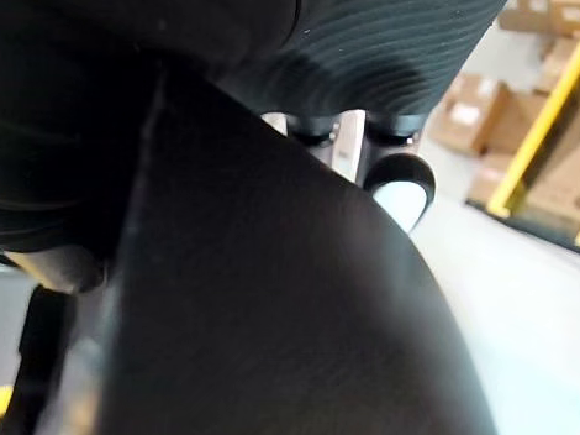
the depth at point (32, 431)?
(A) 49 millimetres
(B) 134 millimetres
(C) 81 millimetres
(C)
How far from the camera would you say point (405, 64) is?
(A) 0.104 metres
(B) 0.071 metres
(A)
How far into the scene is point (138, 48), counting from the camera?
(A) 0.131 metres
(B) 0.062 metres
(B)
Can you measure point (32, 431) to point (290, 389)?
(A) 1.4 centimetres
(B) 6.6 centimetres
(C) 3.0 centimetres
(B)
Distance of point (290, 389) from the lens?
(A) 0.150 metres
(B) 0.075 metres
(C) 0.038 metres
(B)
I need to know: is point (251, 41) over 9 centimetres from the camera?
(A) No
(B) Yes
(A)
